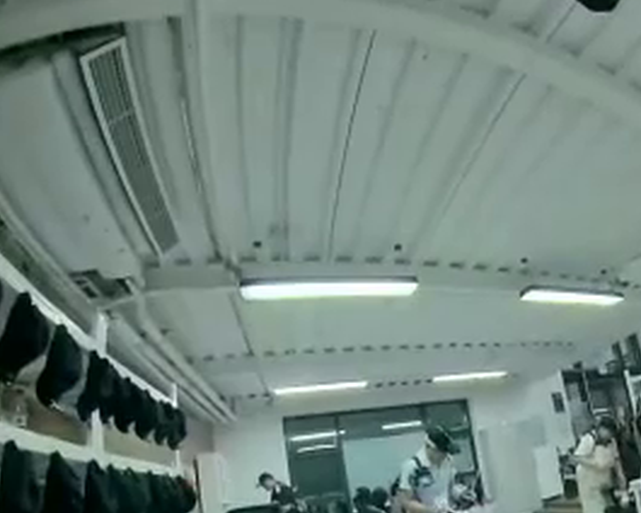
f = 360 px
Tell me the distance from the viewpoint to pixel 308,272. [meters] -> 2.99 m
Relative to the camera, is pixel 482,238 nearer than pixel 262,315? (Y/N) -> Y
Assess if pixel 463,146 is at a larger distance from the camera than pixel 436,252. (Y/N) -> N
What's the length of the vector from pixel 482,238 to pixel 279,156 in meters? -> 1.56 m
